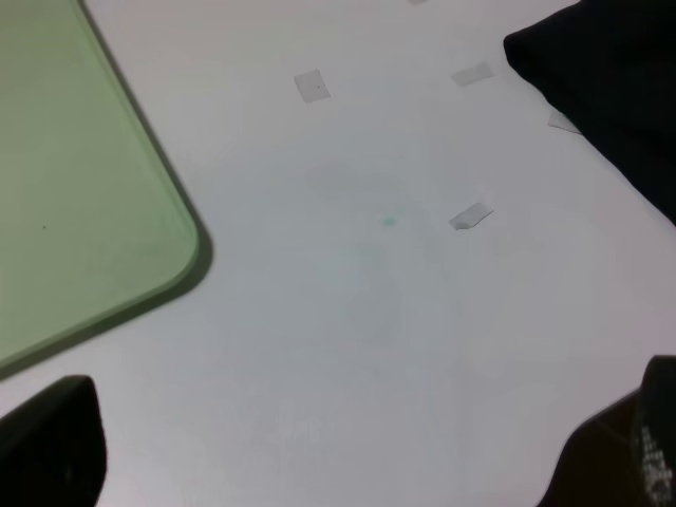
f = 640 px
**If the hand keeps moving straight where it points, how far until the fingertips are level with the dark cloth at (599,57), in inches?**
15.0 inches forward.

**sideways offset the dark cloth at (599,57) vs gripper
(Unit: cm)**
Estimate: 18.2 centimeters to the right.

